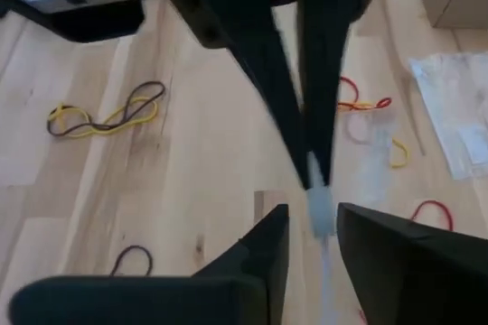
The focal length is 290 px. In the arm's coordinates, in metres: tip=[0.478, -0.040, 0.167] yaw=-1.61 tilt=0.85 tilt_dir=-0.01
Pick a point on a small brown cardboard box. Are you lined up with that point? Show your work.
Small brown cardboard box: pixel (453, 13)
Going straight down, the gripper lands at: (302, 274)
Gap right in the picture ≈ 0.196 m
Gap up in the picture ≈ 0.302 m
Picture right, in the arm's axes = (cos(yaw), sin(yaw)) = (cos(-1.61), sin(-1.61)) = (-0.039, -0.999)
Picture up, in the arm's axes = (-sin(yaw), cos(yaw)) = (0.999, -0.039)
Move = gap right × picture right + gap up × picture up = 0.196 × (-0.039, -0.999) + 0.302 × (0.999, -0.039) = (0.294, -0.208) m
Goal = tip + move = (0.478, -0.040) + (0.294, -0.208) = (0.772, -0.248) m
Distance to move = √(0.294² + (-0.208)²) = 0.360 m
Lined up (within 0.02 m)? 0.360 ≥ 0.02, so no
